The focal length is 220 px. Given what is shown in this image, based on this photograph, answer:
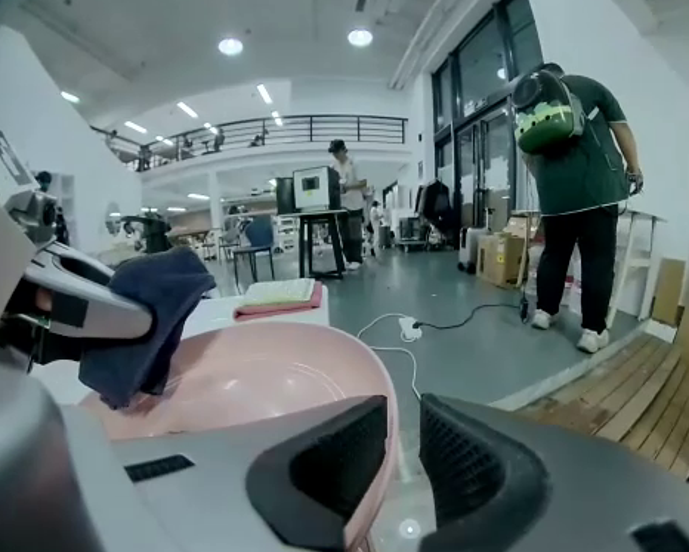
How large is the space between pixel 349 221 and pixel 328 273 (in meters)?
0.787

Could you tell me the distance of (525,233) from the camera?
1.713 m

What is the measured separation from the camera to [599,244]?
61.7 cm

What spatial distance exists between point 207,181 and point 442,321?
6.705 meters

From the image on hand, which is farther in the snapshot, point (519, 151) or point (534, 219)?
point (519, 151)

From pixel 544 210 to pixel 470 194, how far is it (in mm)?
3323

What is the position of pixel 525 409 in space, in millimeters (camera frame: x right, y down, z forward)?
(693, 539, 614)

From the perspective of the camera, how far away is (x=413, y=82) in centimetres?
488.4

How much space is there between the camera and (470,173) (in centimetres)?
361.1

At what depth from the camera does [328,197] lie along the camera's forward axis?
7.765ft

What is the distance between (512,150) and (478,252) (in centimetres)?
189.3

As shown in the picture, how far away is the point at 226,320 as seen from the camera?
37.2cm

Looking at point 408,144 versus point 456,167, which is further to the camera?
point 408,144

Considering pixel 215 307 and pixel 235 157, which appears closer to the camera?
pixel 215 307

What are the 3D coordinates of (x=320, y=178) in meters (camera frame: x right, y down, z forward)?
(-0.284, -1.034, 2.339)

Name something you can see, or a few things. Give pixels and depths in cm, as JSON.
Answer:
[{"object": "pink plate", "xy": [252, 375], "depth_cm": 18.9}]

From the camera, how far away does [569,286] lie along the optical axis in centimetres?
118.3

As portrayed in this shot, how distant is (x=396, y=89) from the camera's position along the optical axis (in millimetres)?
5180
